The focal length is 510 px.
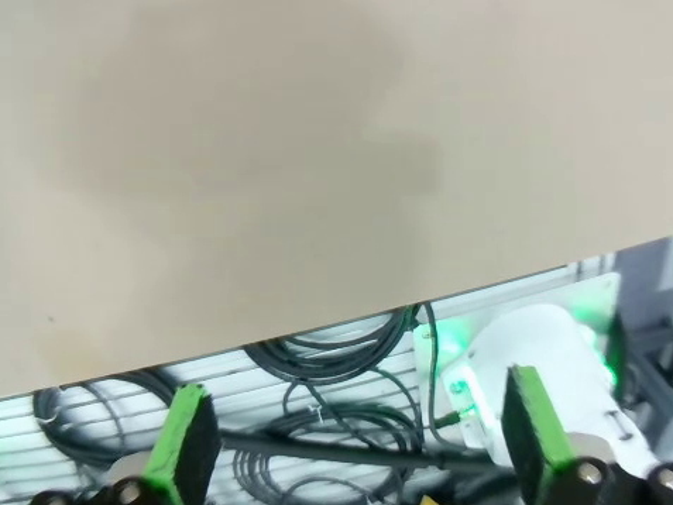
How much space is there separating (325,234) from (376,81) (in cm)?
8.6

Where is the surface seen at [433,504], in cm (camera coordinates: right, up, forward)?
(13.2, -34.3, 63.2)

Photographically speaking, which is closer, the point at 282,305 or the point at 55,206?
the point at 55,206

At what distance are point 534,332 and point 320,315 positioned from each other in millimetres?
289

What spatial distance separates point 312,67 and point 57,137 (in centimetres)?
12.9

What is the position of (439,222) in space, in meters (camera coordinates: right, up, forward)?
(0.057, 0.017, 0.281)

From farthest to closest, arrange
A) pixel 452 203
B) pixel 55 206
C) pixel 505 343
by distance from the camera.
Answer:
pixel 505 343 > pixel 452 203 > pixel 55 206

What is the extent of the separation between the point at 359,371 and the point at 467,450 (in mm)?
228

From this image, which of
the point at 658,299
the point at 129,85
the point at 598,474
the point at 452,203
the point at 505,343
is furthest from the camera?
the point at 658,299

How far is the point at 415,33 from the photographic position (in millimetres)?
225

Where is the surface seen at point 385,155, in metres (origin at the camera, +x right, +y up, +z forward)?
(0.025, 0.049, 0.256)

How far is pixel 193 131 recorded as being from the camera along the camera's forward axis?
0.234 metres

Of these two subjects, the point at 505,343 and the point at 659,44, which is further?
the point at 505,343

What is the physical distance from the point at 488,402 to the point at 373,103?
347 mm

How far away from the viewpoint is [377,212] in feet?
0.893

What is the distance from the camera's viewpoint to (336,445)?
55.9 cm

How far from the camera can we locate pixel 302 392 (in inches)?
20.95

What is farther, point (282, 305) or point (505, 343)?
point (505, 343)

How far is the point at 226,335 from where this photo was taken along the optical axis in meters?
0.299

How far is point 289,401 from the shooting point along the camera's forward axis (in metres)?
0.536

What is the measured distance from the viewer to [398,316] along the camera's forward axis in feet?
1.611

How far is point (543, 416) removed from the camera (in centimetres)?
10.6

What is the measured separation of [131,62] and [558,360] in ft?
1.461
